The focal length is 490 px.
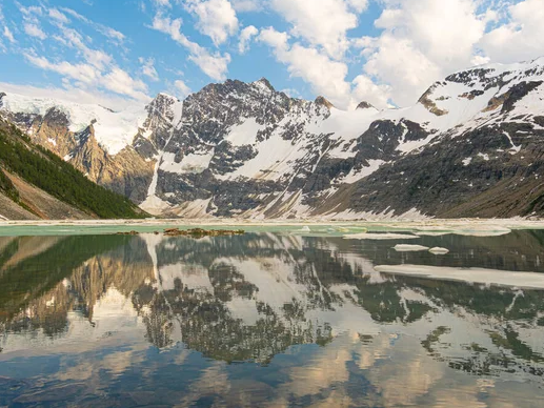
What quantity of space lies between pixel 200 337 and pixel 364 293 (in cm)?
1207

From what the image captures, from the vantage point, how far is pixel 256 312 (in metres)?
22.5

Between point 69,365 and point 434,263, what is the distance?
107 ft

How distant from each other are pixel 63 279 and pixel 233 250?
28.0m

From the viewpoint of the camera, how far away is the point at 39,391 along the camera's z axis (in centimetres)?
1233

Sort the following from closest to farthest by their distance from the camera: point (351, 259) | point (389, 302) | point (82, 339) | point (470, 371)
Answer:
1. point (470, 371)
2. point (82, 339)
3. point (389, 302)
4. point (351, 259)

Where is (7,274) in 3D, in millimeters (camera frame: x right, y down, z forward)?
(-18342, 4946, 33285)

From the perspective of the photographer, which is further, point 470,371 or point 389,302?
point 389,302

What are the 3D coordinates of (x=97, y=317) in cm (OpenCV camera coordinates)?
(-773, 501, 2134)

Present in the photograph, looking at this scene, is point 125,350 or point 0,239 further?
point 0,239

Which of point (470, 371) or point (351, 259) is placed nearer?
point (470, 371)

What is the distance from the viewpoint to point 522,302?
24.3 m

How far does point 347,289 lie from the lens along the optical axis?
28.7 meters

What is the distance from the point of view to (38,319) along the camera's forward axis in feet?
66.8

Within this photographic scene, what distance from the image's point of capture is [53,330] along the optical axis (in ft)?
61.1

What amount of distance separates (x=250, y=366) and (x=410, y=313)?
10.1m

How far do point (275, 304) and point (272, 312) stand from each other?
6.40 ft

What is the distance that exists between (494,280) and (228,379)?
23.4 meters

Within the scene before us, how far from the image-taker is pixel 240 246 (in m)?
65.5

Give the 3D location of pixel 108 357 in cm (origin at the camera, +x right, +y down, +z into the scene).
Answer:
(-523, 491, 1547)

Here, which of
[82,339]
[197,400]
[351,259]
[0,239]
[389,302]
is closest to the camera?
[197,400]

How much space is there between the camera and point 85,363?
48.7ft

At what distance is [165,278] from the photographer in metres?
33.5
